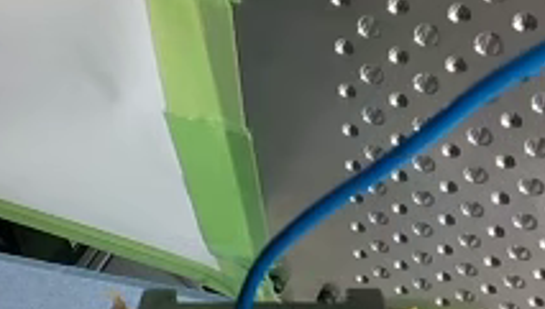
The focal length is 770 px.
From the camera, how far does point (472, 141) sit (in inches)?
11.57

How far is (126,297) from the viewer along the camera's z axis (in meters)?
0.49

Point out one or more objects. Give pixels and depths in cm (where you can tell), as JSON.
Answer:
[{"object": "blue cable", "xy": [474, 95]}, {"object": "green tape", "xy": [200, 62], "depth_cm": 33.0}]

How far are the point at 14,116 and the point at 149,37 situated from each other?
13.8 centimetres

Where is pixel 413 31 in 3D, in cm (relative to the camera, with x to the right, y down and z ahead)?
(4.8, -4.1, 27.1)

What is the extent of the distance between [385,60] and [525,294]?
13.3 cm

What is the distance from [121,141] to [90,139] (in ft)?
0.07

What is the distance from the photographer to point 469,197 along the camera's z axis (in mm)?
315

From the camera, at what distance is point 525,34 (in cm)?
25.4

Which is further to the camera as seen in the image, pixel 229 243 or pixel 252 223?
pixel 229 243

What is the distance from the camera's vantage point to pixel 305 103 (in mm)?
319

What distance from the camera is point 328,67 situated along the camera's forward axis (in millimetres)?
300

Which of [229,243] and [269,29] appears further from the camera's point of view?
[229,243]

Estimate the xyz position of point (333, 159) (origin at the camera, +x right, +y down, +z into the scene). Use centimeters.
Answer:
(2.7, 0.2, 33.5)

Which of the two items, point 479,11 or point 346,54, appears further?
point 346,54

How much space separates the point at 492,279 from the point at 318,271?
9.4 centimetres

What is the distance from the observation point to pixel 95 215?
471mm

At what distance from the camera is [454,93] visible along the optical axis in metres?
0.28
